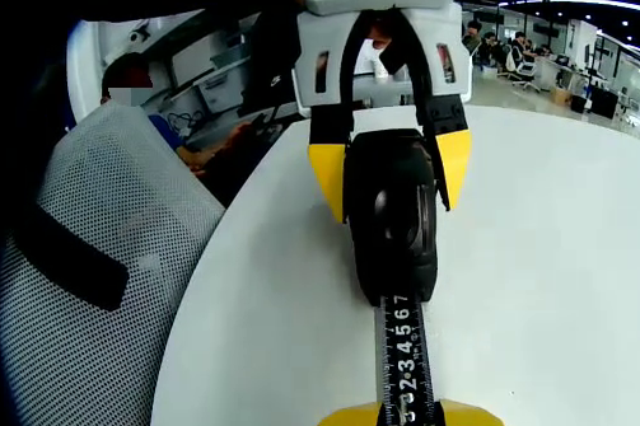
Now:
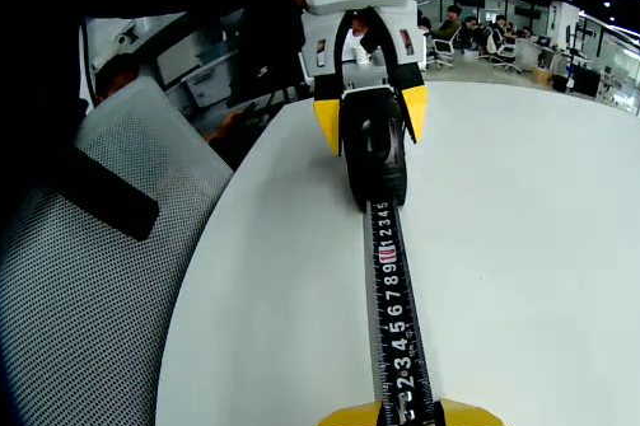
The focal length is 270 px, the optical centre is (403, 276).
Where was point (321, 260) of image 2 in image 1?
[319, 370]
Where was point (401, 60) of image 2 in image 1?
[437, 89]
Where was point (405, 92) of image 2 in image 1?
[440, 138]
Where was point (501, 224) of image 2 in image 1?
[546, 326]
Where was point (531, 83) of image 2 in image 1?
[549, 104]
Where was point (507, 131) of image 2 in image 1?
[546, 178]
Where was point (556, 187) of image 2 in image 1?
[605, 263]
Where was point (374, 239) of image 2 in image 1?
[388, 361]
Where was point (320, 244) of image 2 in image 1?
[318, 345]
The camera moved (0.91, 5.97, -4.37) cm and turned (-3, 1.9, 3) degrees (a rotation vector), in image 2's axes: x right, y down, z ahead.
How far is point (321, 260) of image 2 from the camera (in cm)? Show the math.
In image 1: (319, 370)
Lens distortion: too large to triangulate
Depth by eye ≈ 18.6 cm
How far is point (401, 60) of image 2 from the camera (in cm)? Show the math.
In image 1: (437, 89)
Lens distortion: too large to triangulate
Depth by eye ≈ 16.0 cm
